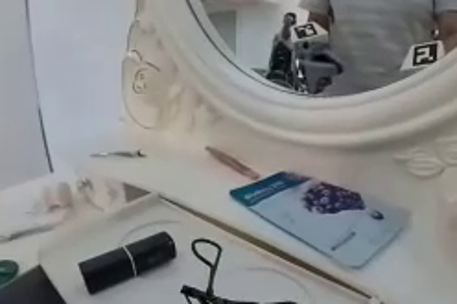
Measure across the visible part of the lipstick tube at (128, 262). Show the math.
Actual size ~ 7.4 cm
Edge pixels: (83, 279), (174, 245)
Size in pixels = sqrt((174 - 83)**2 + (279 - 245)**2) = 97 px
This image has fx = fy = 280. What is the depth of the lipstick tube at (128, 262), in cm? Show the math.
Distance = focal length * actual size / size in pixels = 280 * 7.4 / 97 = 21.4 cm
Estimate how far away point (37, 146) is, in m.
1.00
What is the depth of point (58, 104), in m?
0.82
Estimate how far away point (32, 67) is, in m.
0.90
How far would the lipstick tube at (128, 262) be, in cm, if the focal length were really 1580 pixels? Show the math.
Distance = focal length * actual size / size in pixels = 1580 * 7.4 / 97 = 120.5 cm
